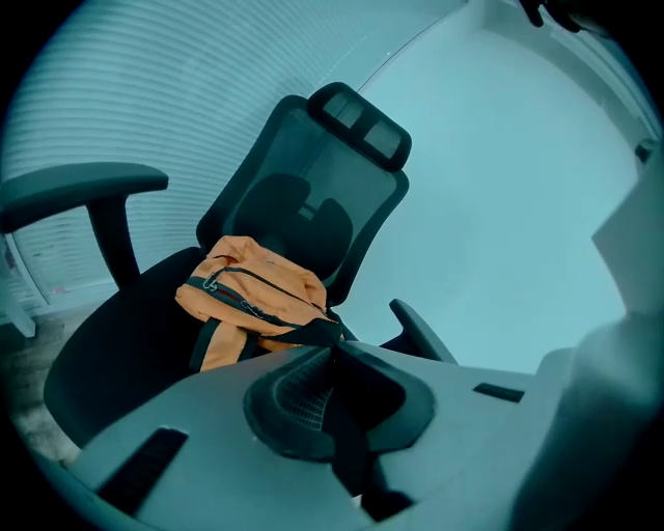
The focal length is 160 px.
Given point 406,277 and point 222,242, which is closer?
point 222,242

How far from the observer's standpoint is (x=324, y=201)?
43.5 centimetres

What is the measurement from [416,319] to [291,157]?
0.52 metres

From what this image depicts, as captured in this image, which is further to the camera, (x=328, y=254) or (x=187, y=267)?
(x=328, y=254)

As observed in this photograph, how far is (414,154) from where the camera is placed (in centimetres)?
52.6

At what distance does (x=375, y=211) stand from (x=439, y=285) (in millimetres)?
454

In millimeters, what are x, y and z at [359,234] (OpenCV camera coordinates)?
(87, -92, 488)

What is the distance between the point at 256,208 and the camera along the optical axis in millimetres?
381

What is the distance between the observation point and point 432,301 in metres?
0.66

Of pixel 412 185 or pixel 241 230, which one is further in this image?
pixel 412 185

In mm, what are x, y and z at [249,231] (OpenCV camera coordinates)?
(-222, -86, 388)

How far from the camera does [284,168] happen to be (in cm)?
38.8

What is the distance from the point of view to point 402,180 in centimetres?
52.1

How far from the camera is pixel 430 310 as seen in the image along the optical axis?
67.1cm

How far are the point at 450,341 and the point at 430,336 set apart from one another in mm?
628

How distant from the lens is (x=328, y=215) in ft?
1.46

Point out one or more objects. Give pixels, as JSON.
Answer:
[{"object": "backpack", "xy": [254, 290]}, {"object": "black strap", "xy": [303, 334]}]

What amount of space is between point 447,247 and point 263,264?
0.70m
